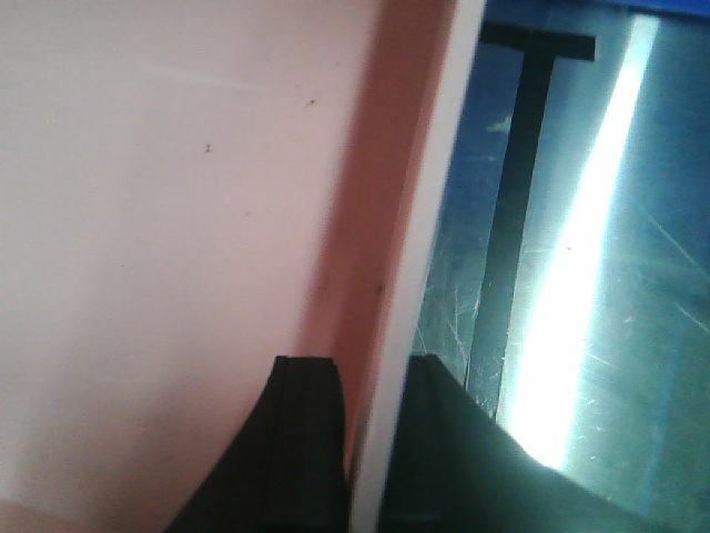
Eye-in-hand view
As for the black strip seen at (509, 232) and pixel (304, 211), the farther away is the black strip seen at (509, 232).
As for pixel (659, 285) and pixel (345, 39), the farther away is pixel (659, 285).
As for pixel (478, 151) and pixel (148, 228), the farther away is pixel (478, 151).
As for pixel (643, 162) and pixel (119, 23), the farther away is pixel (643, 162).
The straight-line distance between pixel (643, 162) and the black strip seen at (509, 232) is 0.088 m.
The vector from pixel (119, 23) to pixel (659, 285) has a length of 0.286 m.
